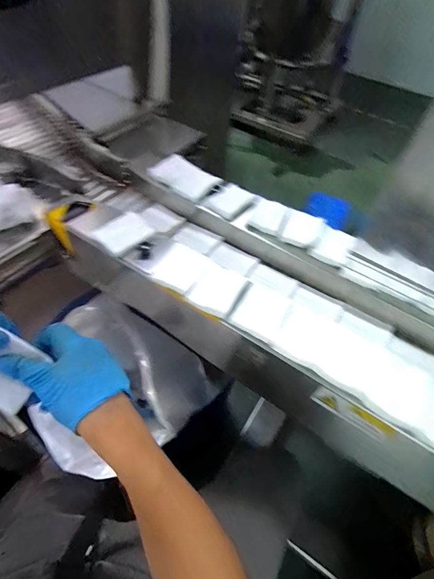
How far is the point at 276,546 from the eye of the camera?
0.542 metres

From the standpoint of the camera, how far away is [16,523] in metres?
0.531

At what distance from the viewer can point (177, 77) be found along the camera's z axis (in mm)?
1056

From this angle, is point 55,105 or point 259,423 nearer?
point 55,105

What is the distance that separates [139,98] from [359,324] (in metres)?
1.048

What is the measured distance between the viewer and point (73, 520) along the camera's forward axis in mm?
540

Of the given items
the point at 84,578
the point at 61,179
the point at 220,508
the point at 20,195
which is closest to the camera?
the point at 84,578

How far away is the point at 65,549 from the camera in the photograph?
0.498 metres

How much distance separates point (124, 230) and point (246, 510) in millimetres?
553

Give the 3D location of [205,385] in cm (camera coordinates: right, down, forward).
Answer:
(-3.2, 26.8, 87.6)

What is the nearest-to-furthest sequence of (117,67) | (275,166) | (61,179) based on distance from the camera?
1. (61,179)
2. (117,67)
3. (275,166)

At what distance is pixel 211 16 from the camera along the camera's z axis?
3.513ft

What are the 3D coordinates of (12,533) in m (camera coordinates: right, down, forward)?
(-0.338, 0.403, 0.519)

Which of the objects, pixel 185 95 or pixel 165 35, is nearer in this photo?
pixel 165 35

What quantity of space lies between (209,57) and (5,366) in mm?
1233

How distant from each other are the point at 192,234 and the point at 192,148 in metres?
0.395

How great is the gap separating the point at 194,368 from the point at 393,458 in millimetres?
511

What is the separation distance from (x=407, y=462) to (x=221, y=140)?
150.7cm

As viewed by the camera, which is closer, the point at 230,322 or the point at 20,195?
the point at 230,322

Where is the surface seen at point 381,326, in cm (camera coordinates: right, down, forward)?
(28.7, 6.5, 54.9)

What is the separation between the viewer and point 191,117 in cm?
126.4

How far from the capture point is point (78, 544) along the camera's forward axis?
1.654 feet

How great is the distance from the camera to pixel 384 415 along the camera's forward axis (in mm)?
405
